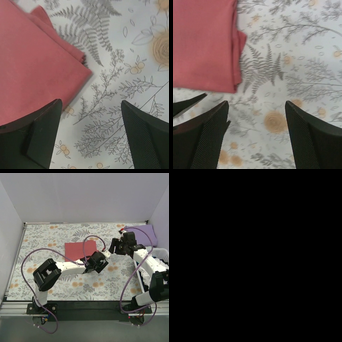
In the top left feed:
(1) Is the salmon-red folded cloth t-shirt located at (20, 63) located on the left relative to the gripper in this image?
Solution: yep
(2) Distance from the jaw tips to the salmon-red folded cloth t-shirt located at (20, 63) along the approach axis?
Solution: 2.1 inches or so.
